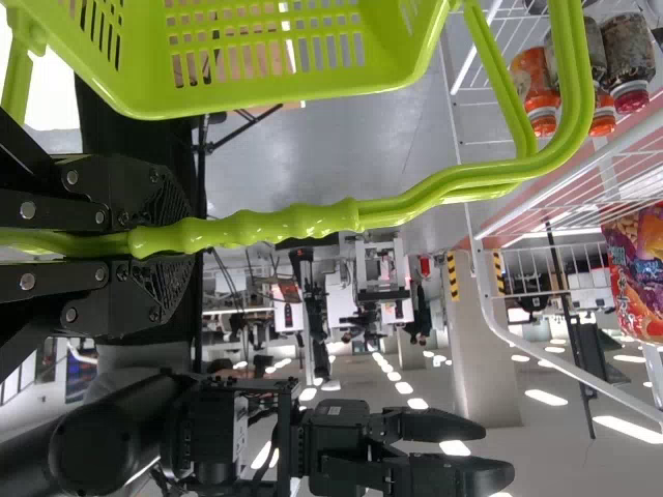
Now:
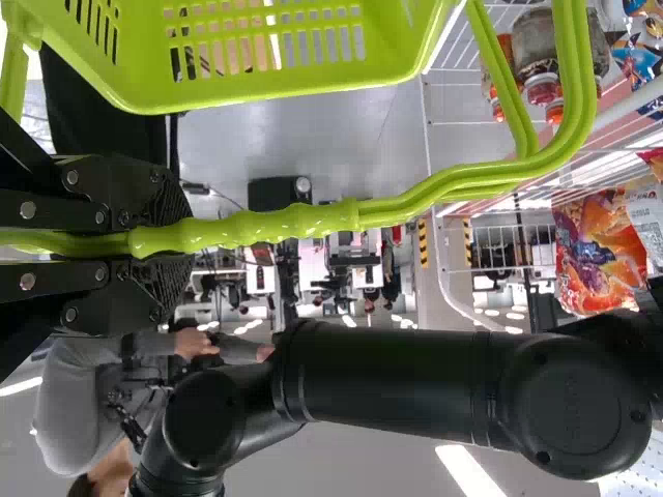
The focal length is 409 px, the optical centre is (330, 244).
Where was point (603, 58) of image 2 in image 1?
[649, 62]
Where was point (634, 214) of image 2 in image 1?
out of view
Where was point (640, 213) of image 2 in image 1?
out of view
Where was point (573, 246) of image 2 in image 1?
[631, 265]
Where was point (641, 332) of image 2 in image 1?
out of view
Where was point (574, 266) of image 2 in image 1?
[633, 287]
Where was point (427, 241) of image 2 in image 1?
[456, 274]
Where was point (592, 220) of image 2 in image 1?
[651, 234]
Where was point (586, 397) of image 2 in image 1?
out of view
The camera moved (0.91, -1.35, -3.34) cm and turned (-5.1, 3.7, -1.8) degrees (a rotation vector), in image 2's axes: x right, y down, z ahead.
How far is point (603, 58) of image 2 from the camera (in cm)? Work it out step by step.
In image 1: (649, 62)
Lens distortion: small
Without the rotation = (649, 62) rotated by (5.1, -3.7, 1.8) degrees = (627, 36)
Disparity in x = 627 - 603 = 24 px
Pixels from centre = 627 - 330 = 297 px
Depth = (focal length · move right - pixels from centre · move ahead) / disparity = (409 · 0.91 - 297 · (-3.34)) / 24 = (372.19 - (-991.98)) / 24 = 1364.17 / 24 = 56.8 cm
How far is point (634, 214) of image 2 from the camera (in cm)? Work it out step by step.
In image 1: out of view, so can't triangulate
Depth by eye ≈ 50.4 cm
